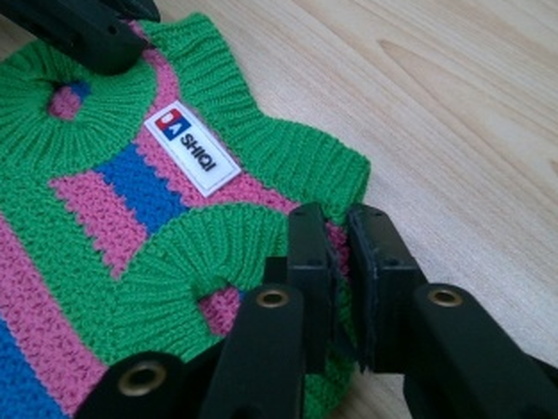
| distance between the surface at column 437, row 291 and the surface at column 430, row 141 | 8 cm |
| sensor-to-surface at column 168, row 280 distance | 9 cm |
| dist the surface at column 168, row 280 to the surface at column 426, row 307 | 6 cm |
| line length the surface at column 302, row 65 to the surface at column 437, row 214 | 8 cm |
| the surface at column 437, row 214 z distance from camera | 12 cm |
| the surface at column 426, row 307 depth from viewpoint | 6 cm |
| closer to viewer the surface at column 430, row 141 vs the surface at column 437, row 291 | The surface at column 437, row 291 |
